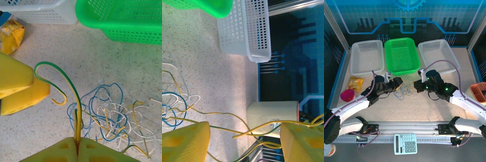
**Question:** Camera distance of point column 14, row 146? Report lengths in cm.
**Answer:** 35.9

**Question:** what depth is the green basket located at column 142, row 8 at
Report lengths in cm.
**Answer:** 36.6

**Question:** Is it the case that point column 37, row 30 is closer to the camera than point column 17, row 121? Answer yes or no.
**Answer:** No.

**Question:** Figure out the depth difference between point column 73, row 12 and the closer point column 12, row 61
Report lengths in cm.
**Answer:** 26.8

**Question:** Estimate the true distance between point column 55, row 89 and the green basket located at column 142, row 8. Report lengths in cm.
**Answer:** 26.3

**Question:** What's the z-distance of point column 55, row 89 from the camera? Report lengths in cm.
**Answer:** 37.8

**Question:** How far is point column 107, row 3 from where the picture was taken? Report lengths in cm.
**Answer:** 37.7

